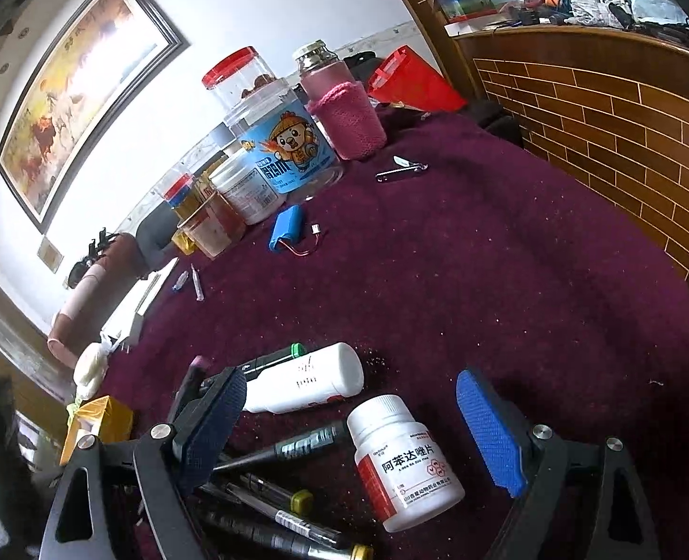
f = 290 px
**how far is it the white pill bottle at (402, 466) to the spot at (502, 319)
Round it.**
0.09 meters

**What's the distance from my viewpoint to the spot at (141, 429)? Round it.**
0.24 meters

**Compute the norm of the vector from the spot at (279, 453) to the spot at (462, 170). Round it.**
0.26 meters

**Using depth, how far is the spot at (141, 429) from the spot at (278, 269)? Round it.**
0.25 meters

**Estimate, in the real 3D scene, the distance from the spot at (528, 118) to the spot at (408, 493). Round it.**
1.09 meters

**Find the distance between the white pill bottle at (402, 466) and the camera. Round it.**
0.09 meters

